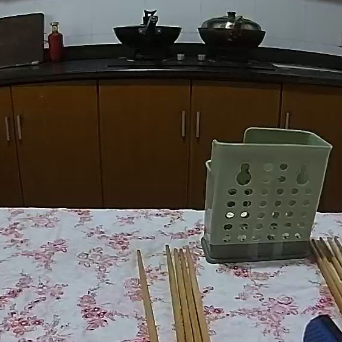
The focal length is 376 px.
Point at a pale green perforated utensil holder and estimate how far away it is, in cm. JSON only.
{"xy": [266, 197], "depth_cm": 38.7}
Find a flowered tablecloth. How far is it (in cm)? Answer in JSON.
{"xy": [41, 306], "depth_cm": 35.0}
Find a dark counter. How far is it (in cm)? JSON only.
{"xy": [150, 69], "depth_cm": 141.8}
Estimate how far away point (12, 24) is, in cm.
179.3
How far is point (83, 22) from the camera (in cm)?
182.6
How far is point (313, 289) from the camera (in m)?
0.371
